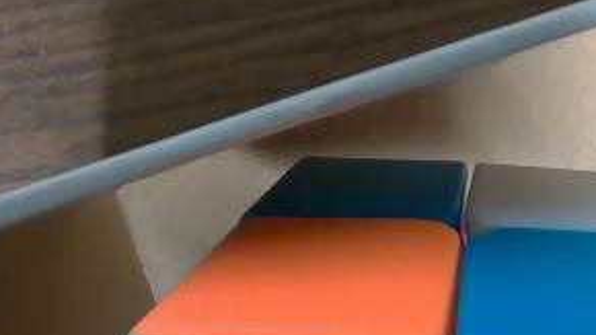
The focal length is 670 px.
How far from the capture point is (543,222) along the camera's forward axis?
0.07 meters

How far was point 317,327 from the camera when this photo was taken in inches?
2.34

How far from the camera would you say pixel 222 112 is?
0.534 feet

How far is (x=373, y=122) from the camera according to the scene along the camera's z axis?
0.16 metres

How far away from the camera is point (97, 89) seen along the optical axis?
0.17 m

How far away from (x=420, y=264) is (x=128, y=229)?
4.35 inches

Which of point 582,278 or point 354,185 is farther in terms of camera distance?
point 354,185

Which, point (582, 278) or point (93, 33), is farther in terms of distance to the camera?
point (93, 33)

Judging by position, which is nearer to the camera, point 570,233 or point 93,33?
point 570,233

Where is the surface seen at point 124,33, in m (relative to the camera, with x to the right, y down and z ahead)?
(-0.039, -0.031, 0.163)

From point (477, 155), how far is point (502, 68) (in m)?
0.02

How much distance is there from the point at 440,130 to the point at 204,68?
0.187 feet

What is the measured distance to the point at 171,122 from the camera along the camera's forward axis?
0.16 meters

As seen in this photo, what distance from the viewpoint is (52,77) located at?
0.17 metres

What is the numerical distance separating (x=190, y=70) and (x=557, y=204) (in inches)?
4.06

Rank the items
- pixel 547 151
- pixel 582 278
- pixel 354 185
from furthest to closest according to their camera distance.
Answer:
1. pixel 547 151
2. pixel 354 185
3. pixel 582 278

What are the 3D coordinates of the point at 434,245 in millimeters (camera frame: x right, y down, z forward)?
(15, 8, 72)

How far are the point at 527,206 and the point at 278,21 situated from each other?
9.4cm

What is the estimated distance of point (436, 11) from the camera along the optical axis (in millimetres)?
155

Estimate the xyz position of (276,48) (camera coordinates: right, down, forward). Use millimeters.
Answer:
(-4, -28, 160)

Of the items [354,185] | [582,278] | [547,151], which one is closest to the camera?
[582,278]

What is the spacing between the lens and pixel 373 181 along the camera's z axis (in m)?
0.09

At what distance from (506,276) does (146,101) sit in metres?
0.12
